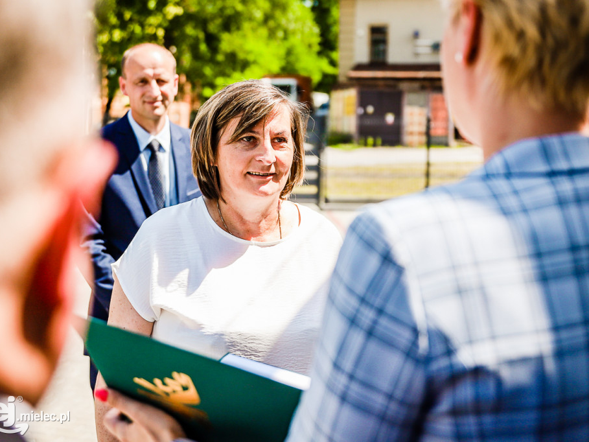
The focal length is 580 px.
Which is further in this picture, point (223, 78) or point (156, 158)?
point (223, 78)

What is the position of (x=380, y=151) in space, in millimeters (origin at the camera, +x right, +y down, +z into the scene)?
(2090, -1690, 14021)

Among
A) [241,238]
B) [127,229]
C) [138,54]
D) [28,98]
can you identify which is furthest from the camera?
[138,54]

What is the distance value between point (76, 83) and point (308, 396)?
1.65ft

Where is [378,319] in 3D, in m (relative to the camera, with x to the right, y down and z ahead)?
(0.10, 0.12, 0.69)

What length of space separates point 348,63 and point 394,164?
1603 centimetres

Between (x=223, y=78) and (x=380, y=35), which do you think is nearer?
(x=223, y=78)

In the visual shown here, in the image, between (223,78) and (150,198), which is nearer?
(150,198)

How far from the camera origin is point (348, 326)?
722mm

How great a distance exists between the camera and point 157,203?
2.98m

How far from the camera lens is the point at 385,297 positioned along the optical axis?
0.69 m

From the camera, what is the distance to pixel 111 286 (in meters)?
2.82

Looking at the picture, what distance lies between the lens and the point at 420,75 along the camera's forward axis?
86.5 feet

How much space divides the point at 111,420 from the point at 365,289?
32.1 inches

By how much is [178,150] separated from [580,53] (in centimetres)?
262

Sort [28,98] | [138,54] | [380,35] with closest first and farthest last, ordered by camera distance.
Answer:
1. [28,98]
2. [138,54]
3. [380,35]

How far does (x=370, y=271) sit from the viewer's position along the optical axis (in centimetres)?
70

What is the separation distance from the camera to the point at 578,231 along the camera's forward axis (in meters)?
0.75

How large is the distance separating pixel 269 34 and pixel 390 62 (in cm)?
1503

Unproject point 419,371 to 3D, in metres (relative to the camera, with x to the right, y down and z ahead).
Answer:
(0.15, 0.18, 0.68)

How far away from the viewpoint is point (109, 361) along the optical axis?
3.73 feet

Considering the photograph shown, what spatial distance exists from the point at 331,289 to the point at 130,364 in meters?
0.52

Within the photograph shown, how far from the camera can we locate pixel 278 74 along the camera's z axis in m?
24.1
